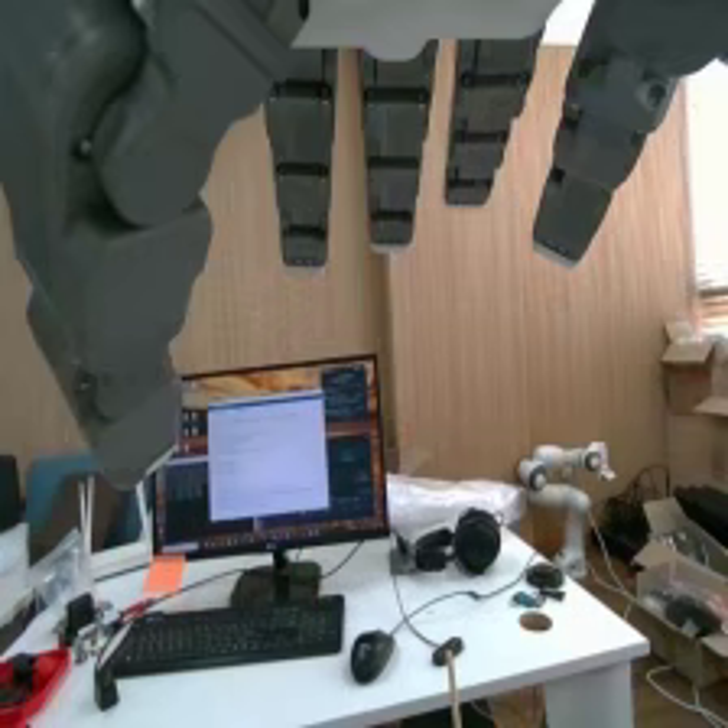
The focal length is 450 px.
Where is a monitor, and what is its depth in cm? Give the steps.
Location: (290, 456)
Opposite edges: (165, 470), (382, 454)
Size in pixels = sqrt((382 - 165)^2 + (470 - 454)^2) = 218 px
Actual size ≈ 49.4 cm
Distance = focal length * actual size / size in pixels = 450 * 49.4 / 218 = 102.0 cm
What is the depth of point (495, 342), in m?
2.645
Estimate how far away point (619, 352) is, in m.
2.890
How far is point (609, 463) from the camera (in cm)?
288.6
